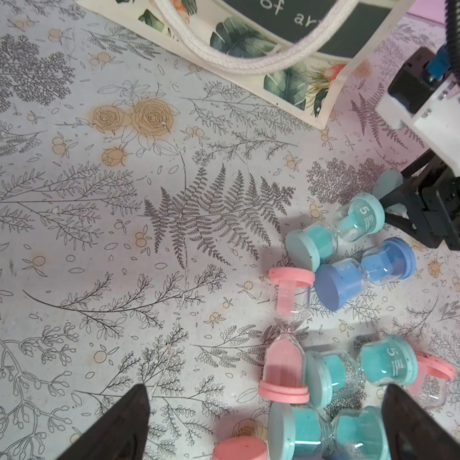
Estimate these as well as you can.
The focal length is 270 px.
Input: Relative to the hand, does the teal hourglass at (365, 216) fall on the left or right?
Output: right
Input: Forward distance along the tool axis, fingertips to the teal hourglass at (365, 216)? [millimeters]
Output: 183 millimetres
